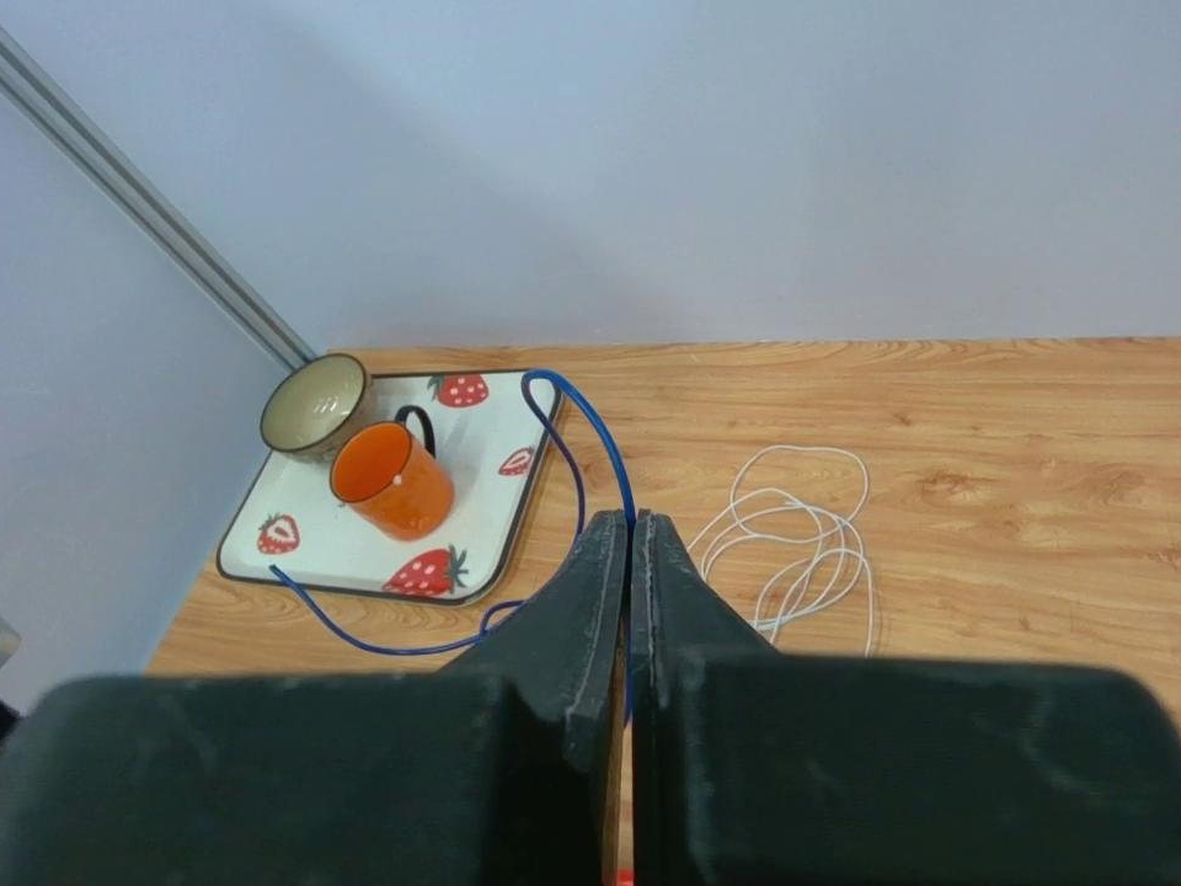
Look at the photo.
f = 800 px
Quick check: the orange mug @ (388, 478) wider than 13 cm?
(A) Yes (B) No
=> (B)
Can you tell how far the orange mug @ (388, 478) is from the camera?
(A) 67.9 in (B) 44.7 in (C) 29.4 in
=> (C)
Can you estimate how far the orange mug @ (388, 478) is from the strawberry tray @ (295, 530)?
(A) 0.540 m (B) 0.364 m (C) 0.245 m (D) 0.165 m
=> (D)
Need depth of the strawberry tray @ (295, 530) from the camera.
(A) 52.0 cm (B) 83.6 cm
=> (B)
